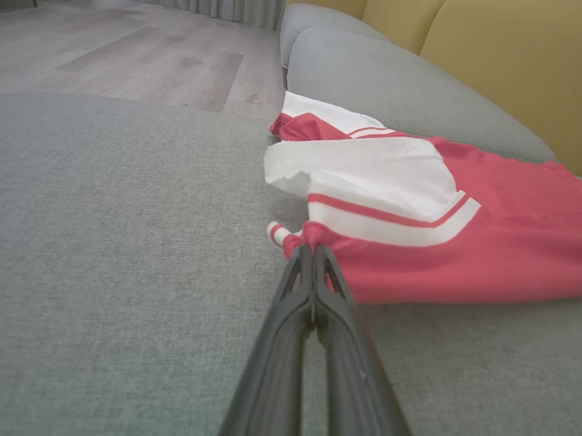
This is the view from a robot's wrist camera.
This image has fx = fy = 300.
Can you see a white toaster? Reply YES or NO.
NO
I want to know how far the spot at pixel column 37, row 381 is from the spot at pixel column 451, row 25. Give it in centimeters.
157.2
What's the camera's distance to the spot at pixel column 276, row 239, in centimeters?
16.8
Find the garment and give the pixel.
column 499, row 241
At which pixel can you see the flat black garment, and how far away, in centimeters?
Flat black garment not found
